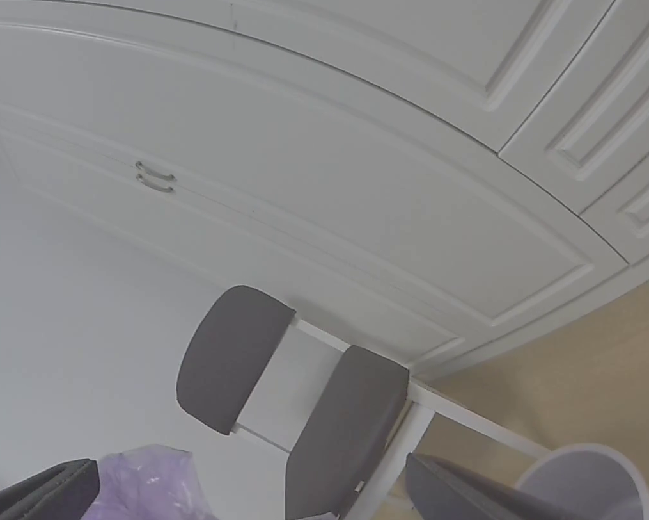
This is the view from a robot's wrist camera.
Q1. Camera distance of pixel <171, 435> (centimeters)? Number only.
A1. 92.5

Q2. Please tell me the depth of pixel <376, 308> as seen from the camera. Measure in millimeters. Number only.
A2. 907

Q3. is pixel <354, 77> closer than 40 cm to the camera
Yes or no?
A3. No

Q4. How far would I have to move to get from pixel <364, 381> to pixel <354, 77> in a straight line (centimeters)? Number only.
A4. 51.2

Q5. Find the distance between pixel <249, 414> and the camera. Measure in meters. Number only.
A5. 1.064

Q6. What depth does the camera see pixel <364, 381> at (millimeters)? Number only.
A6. 602

